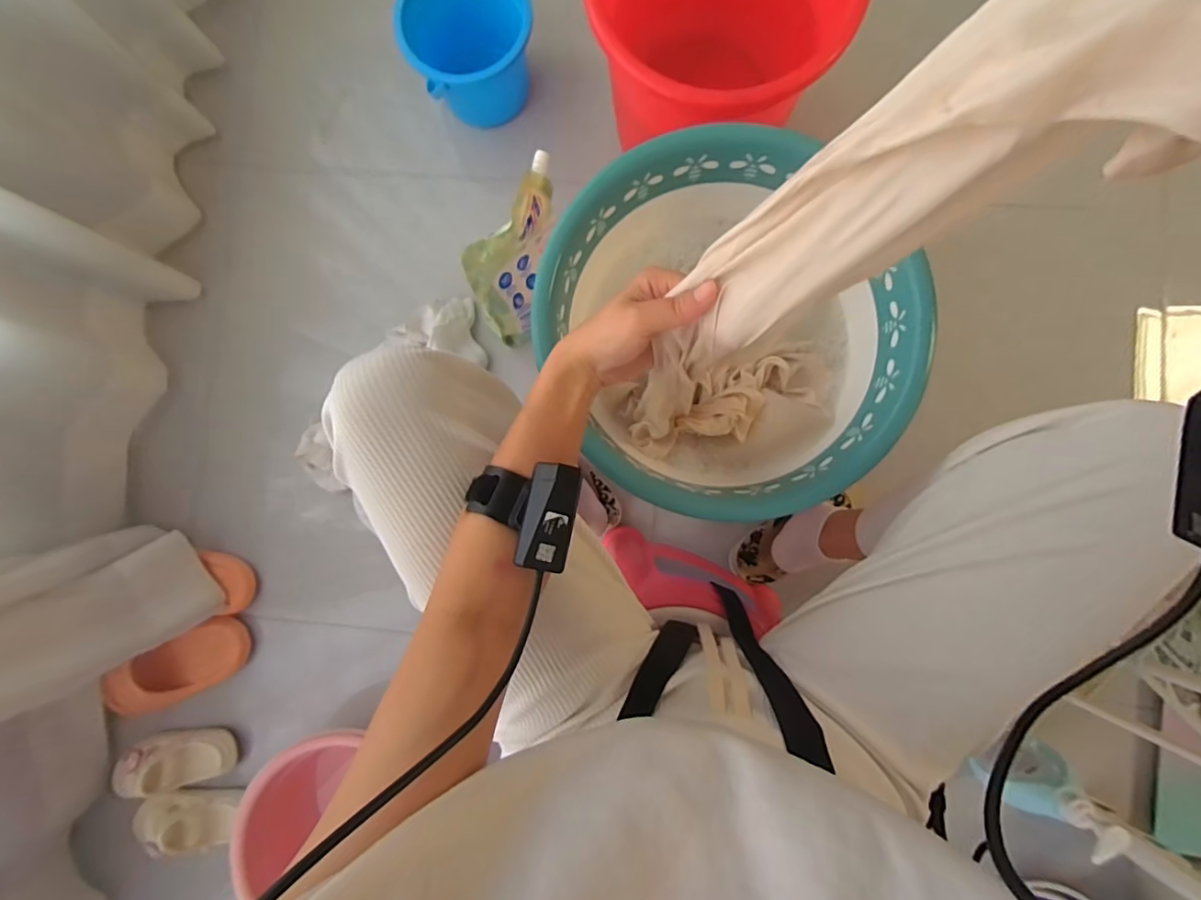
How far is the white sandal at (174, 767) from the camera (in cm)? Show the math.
Opposite edges: (111, 776), (238, 744)
Real span: about 20.6 cm
Span in the image = sqrt((238 - 111)^2 + (776 - 744)^2) = 131 px
Focal length: about 520 px
Depth = focal length * real span / span in the image = 520 * 20.6 / 131 = 81.8 cm
